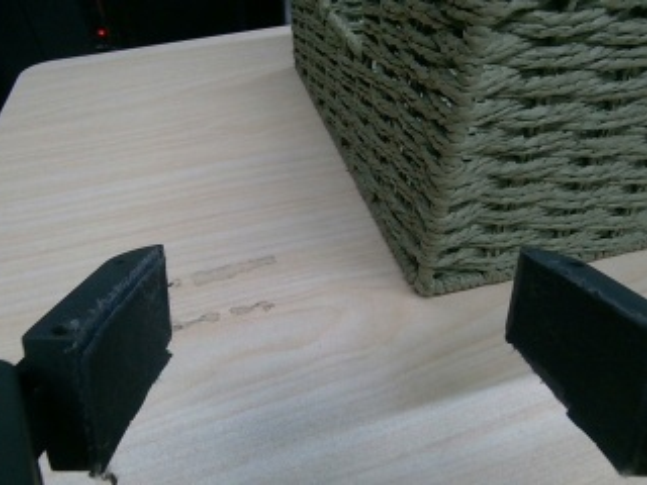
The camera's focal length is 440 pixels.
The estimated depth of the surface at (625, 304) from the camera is 7.4 cm.
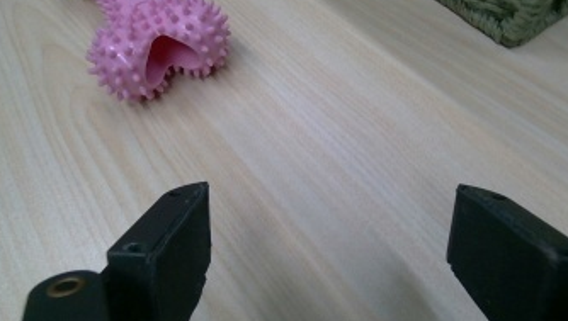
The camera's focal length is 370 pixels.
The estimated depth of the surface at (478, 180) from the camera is 13.6 cm.
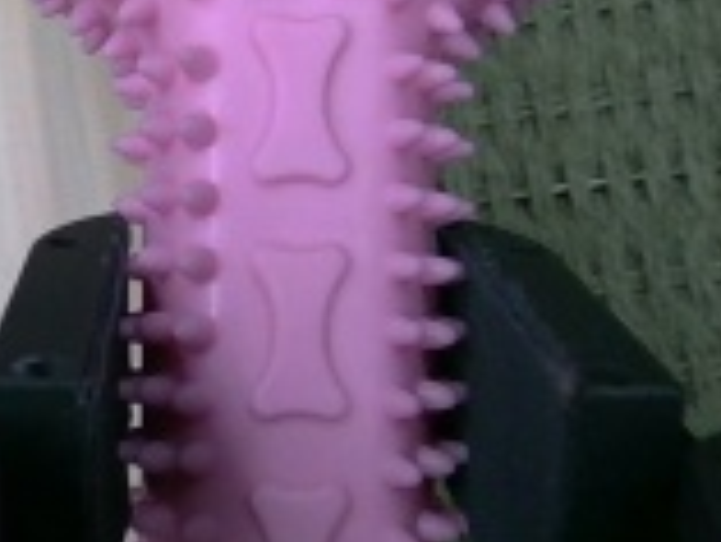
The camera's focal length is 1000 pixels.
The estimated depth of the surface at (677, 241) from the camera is 27.2 cm.
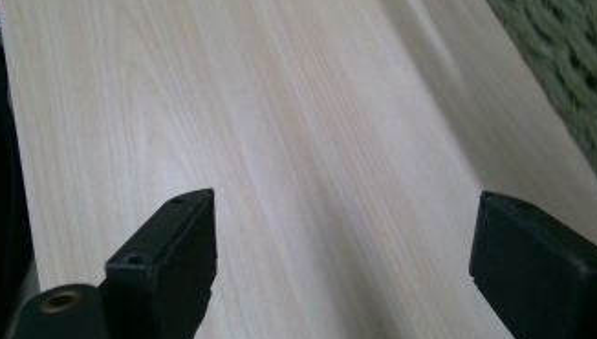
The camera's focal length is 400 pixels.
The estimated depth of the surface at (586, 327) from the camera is 6.6 cm.
